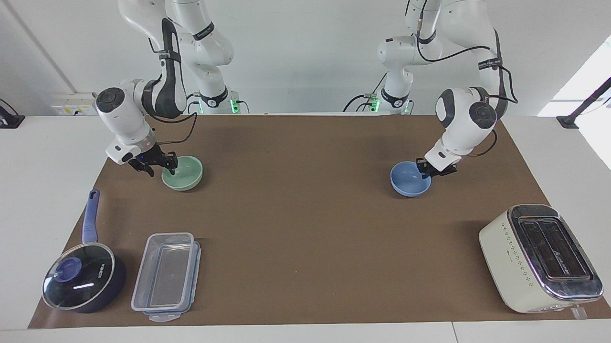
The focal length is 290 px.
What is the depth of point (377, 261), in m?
0.891
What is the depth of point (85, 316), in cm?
78.1
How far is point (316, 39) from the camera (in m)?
1.629
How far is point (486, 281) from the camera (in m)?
0.861
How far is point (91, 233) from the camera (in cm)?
83.3
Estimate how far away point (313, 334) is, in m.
0.770
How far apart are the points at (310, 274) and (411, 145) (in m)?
0.645
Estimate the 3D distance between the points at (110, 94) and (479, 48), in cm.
96.0
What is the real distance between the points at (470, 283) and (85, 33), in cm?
208.1
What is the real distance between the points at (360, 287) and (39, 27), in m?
1.977
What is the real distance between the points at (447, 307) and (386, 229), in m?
0.268
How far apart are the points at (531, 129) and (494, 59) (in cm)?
65.6
